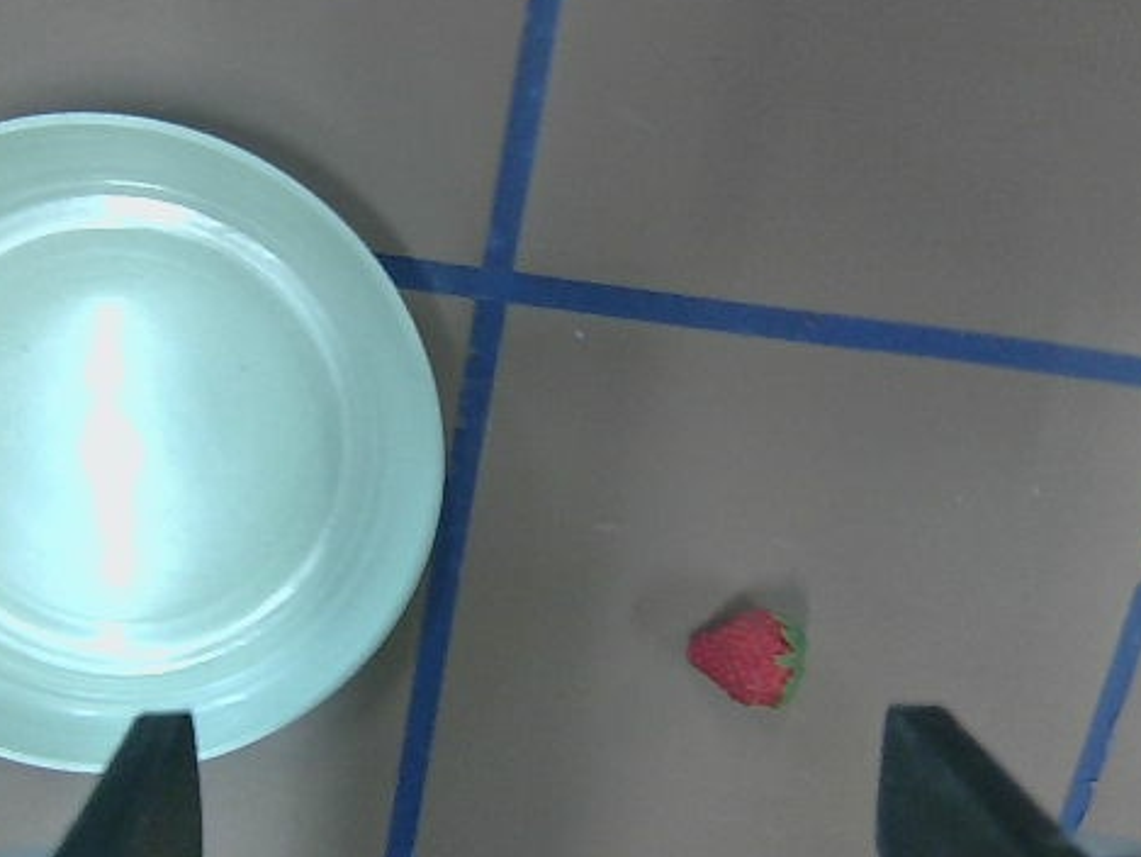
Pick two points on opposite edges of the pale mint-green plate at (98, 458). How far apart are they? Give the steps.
Real size ≈ 19.6 cm
Edge pixels: (96, 115), (96, 768)
Size in pixels = 768 − 115 = 653 px
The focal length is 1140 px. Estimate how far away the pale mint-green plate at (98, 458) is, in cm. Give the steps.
Depth = focal length × real size / size in pixels = 1140 × 19.6 / 653 = 34.2 cm
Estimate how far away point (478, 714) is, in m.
0.387
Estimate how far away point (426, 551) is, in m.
0.342
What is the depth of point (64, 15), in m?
0.322
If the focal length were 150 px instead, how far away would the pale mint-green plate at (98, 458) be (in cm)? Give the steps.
Depth = focal length × real size / size in pixels = 150 × 19.6 / 653 = 4.5 cm
